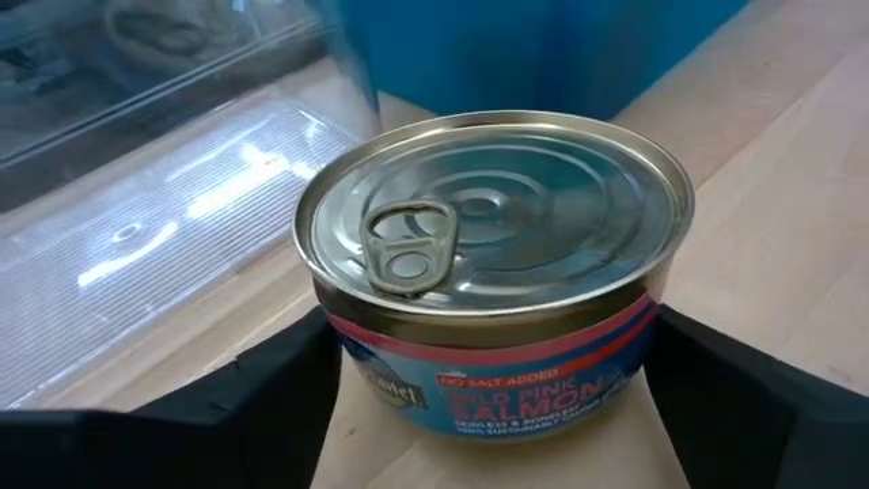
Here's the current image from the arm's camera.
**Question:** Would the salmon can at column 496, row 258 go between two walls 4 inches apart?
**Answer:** yes

